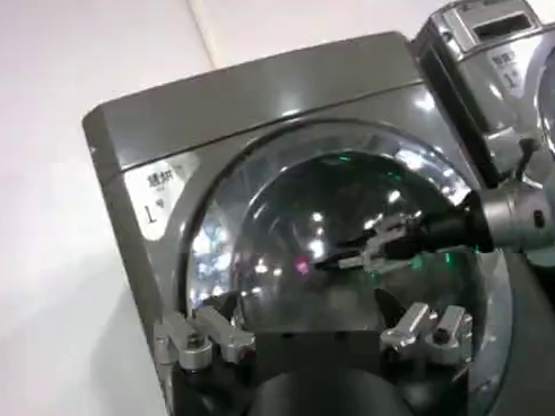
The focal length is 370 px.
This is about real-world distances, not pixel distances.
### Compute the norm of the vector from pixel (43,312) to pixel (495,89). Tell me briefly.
Around 138.3 cm, point to point.

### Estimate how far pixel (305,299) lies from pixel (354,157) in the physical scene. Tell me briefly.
Around 24.3 cm.

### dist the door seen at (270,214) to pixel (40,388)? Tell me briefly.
Roughly 101.5 cm.

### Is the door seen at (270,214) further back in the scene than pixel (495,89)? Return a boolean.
False

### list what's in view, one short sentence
Two grey machines with round glass fronts that look like washers, a robot arm with a gripper, and the camera's own gripper jaws at the bottom edge.

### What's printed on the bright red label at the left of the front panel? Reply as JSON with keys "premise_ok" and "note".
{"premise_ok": false, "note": "The label is white, not red; it has dark Chinese characters and a number 1 on it."}

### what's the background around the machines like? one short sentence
It's a plain, whitish surface with a thin line running across it near the top.

